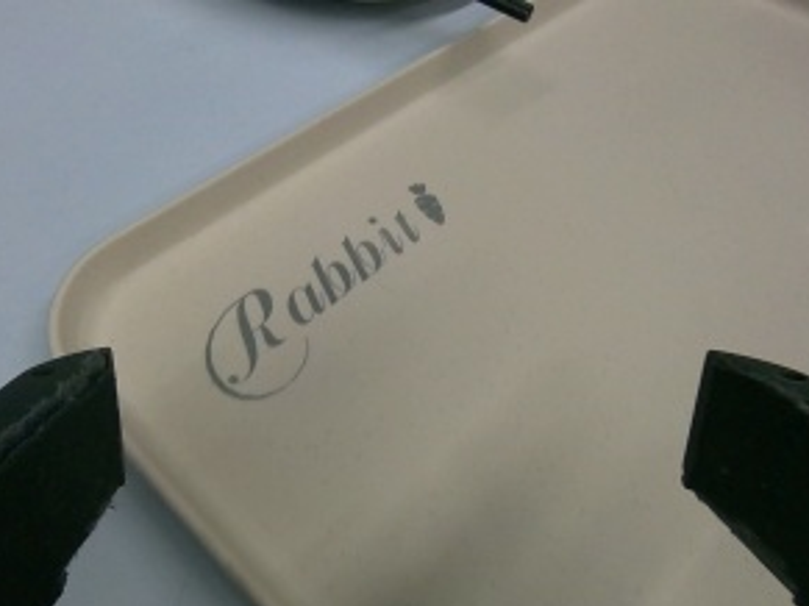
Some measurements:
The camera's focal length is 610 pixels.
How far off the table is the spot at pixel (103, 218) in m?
0.000 meters
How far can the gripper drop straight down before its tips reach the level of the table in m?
0.055 meters
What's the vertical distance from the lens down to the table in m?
0.153 meters
